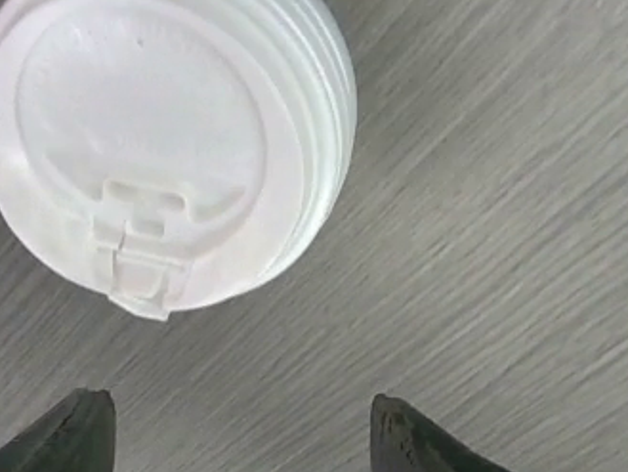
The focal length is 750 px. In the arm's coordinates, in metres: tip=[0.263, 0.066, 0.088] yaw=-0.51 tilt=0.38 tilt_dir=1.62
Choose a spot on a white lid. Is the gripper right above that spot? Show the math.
White lid: at (165, 73)
Where the gripper would land: (298, 239)
Error right in the picture ≈ -0.026 m
Error up in the picture ≈ 0.054 m
Picture right, in the arm's axes = (cos(yaw), sin(yaw)) = (cos(-0.51), sin(-0.51)) = (0.873, -0.488)
Picture up, in the arm's axes = (-sin(yaw), cos(yaw)) = (0.488, 0.873)
Move = error right × picture right + error up × picture up = -0.026 × (0.873, -0.488) + 0.054 × (0.488, 0.873) = (0.004, 0.060) m
Target = tip + move = (0.263, 0.066) + (0.004, 0.060) = (0.267, 0.126) m
Distance to move = √(0.004² + 0.060²) = 0.060 m
Lined up (within 0.02 m)? 0.060 ≥ 0.02, so no
